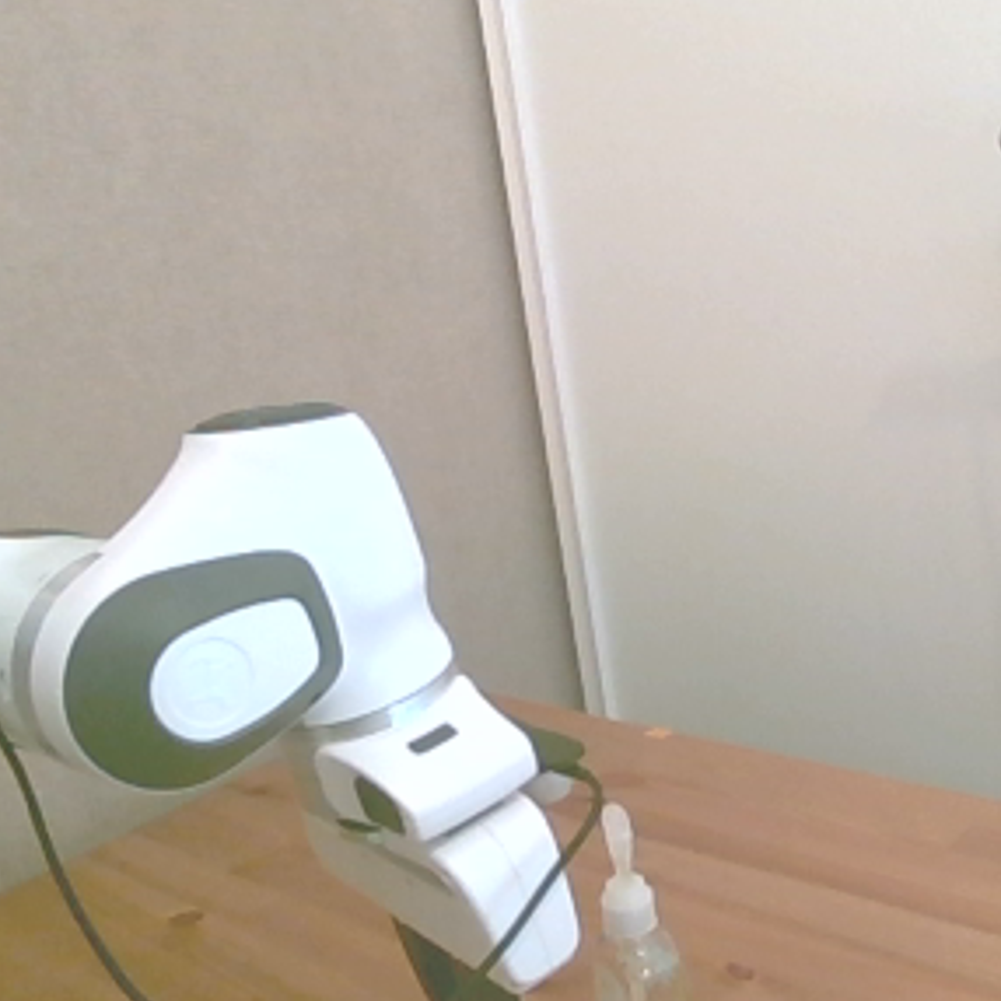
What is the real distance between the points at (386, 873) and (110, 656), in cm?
20.5
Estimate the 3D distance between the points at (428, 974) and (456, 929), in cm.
9.6
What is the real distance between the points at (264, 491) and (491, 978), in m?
0.255
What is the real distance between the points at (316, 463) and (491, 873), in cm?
18.2
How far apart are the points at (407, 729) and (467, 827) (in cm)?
5.1
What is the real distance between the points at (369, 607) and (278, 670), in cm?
5.6
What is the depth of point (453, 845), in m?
0.570
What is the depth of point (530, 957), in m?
0.580
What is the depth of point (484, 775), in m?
0.575
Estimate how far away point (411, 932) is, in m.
0.685
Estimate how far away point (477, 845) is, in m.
0.572
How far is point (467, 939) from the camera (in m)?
0.604
